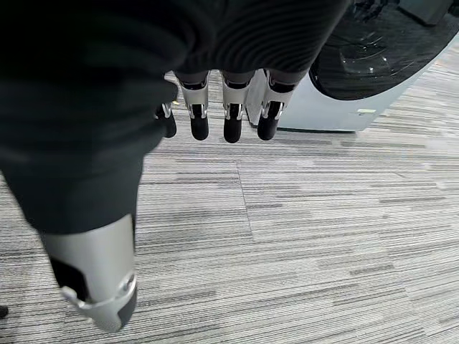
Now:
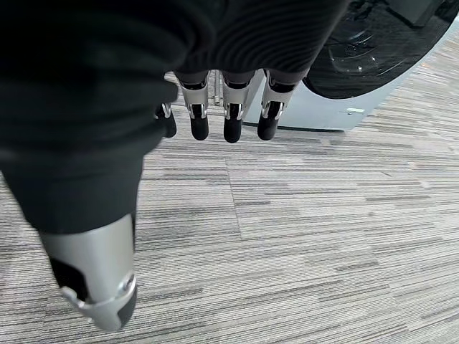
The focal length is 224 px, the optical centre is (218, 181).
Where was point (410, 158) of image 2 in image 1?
[424, 158]
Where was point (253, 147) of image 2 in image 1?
[264, 150]
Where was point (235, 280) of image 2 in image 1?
[248, 283]
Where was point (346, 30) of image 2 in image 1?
[356, 31]
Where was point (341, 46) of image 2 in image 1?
[352, 47]
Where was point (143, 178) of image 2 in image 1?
[156, 182]
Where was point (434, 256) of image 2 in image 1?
[452, 259]
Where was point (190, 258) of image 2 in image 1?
[203, 261]
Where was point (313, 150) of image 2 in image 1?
[324, 151]
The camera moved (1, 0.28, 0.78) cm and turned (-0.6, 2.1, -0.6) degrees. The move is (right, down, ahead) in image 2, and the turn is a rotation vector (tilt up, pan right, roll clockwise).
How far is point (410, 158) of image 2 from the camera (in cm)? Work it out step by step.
Same point in image 1: (424, 158)
Lens distortion: small
With the camera's turn undone = (424, 158) rotated by (0.6, -2.1, 0.6) degrees = (410, 158)
Shift in x = 410 - 410 = 0 px, too small to triangulate
Estimated depth ~ 112.9 cm
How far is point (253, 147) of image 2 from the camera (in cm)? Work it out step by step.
Same point in image 1: (264, 150)
Lens distortion: small
With the camera's turn undone = (264, 150) rotated by (0.6, -2.1, 0.6) degrees = (256, 148)
Shift in x = 256 - 253 = 3 px, too small to triangulate
Estimated depth ~ 86.7 cm
